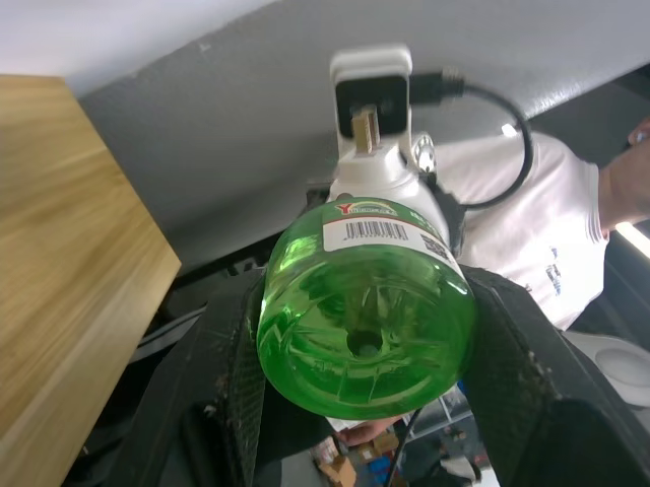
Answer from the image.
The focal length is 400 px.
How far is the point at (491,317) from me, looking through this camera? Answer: The point at (491,317) sits 7.3 cm from the camera.
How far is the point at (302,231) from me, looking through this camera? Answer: The point at (302,231) sits 8.7 cm from the camera.
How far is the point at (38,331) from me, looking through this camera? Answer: The point at (38,331) sits 29.2 cm from the camera.
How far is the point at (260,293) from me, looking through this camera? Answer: The point at (260,293) sits 8.3 cm from the camera.
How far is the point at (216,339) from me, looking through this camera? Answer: The point at (216,339) sits 6.8 cm from the camera.
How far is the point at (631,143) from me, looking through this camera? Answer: The point at (631,143) sits 71.9 cm from the camera.
